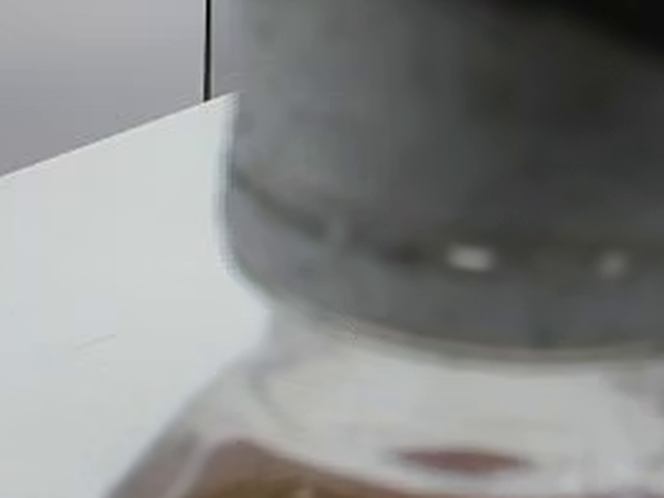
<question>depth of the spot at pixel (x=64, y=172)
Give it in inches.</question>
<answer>23.6 in.</answer>
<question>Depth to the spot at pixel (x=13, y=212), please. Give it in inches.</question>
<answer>21.9 in.</answer>
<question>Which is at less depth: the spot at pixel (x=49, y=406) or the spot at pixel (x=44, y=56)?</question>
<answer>The spot at pixel (x=49, y=406).</answer>
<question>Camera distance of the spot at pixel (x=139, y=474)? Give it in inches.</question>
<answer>14.4 in.</answer>
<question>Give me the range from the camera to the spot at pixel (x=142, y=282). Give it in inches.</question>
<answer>19.6 in.</answer>
